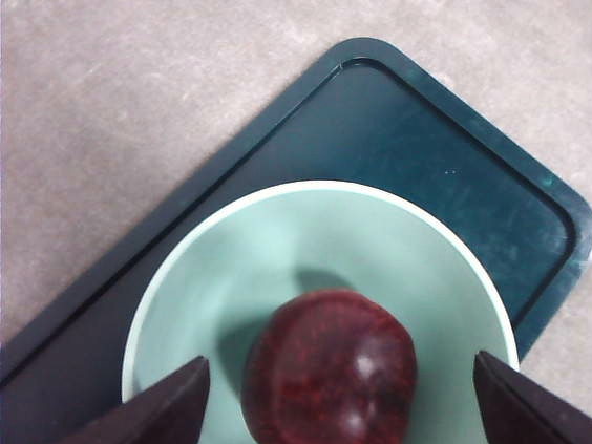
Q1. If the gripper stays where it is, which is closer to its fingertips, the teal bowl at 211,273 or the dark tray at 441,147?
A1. the teal bowl

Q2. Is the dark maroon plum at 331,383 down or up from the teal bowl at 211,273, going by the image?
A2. down

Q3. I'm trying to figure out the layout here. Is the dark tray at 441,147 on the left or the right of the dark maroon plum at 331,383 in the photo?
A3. right

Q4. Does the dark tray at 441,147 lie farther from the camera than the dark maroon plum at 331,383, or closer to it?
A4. farther

